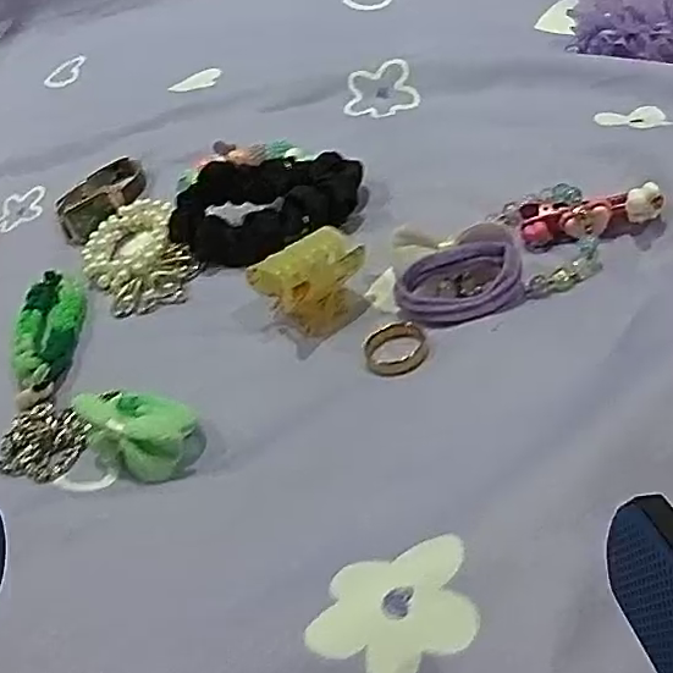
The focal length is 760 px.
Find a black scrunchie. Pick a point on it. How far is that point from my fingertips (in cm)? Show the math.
Where the fingertips would meet: pixel (306, 491), depth ≈ 12.9 cm
Black scrunchie: pixel (315, 192), depth ≈ 33.1 cm
Ahead = object depth − fingertip depth = 33.1 − 12.9 = 20.2 cm
Right of the fingertips ≈ 0.6 cm
Down from the fingertips ≈ -7.7 cm
Straight-line distance = √(ahead² + right² + down²) = √(20.2² + 0.6² + (-7.7)²) = 21.6 cm
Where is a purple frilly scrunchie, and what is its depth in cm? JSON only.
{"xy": [647, 21], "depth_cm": 35.5}
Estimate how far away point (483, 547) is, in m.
0.18
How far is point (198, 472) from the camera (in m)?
0.25
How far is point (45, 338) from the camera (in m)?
0.33
